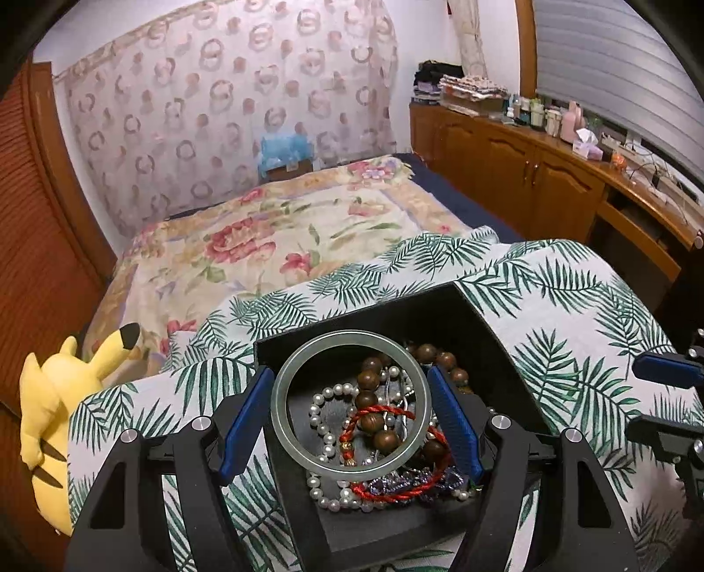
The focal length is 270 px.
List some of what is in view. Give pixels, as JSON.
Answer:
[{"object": "pale green bangle", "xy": [350, 402]}]

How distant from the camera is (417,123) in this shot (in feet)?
5.521

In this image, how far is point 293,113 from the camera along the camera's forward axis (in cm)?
146.8

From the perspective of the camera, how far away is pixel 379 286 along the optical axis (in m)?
0.569

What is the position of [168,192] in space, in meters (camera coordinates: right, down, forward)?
(-1.276, -0.746, 1.462)

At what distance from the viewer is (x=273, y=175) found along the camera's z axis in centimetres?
152.6

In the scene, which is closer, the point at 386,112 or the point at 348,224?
the point at 348,224

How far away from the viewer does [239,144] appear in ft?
4.841

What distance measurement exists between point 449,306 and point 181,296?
77.4cm

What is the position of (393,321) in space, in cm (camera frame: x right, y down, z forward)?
(2.5, 1.3, 16.4)

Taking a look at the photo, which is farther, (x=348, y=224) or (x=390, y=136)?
(x=390, y=136)

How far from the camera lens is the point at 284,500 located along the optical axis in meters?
0.089

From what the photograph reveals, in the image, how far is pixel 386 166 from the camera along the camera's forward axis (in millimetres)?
1153

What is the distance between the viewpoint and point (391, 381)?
172 millimetres

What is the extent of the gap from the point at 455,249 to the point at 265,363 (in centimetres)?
42.6

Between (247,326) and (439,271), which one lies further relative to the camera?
(247,326)

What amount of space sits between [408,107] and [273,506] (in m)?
2.263

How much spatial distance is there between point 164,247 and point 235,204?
14.38 inches
